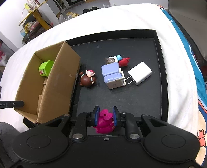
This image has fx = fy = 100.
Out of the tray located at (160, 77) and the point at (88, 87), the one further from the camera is the point at (88, 87).
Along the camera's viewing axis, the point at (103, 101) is 23.3 cm out.
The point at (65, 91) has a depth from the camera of 22.2 cm.
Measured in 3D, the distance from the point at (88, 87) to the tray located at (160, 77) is 19.0 cm.
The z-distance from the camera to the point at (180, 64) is 19.9 cm.
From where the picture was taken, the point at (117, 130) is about 18.3 cm away.
